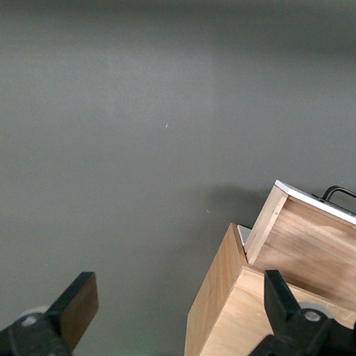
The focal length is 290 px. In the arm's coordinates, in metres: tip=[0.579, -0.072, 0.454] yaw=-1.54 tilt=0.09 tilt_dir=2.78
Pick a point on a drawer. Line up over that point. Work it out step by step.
Drawer: at (331, 245)
Where the gripper would land: (202, 173)
Gap right in the image ~ 0.233 m
Gap up in the image ~ -0.115 m
Image right, in the arm's axes = (cos(yaw), sin(yaw)) = (cos(-1.54), sin(-1.54)) = (0.031, -1.000)
Image up, in the arm's axes = (-sin(yaw), cos(yaw)) = (1.000, 0.031)
Move = gap right * image right + gap up * image up = 0.233 * (0.031, -1.000) + (-0.115) * (1.000, 0.031) = (-0.108, -0.237) m
New position = tip + move = (0.579, -0.072) + (-0.108, -0.237) = (0.471, -0.309) m
Length of the move = sqrt((-0.108)**2 + (-0.237)**2) = 0.260 m
Lined up already (within 0.02 m)? 0.260 >= 0.02, so no
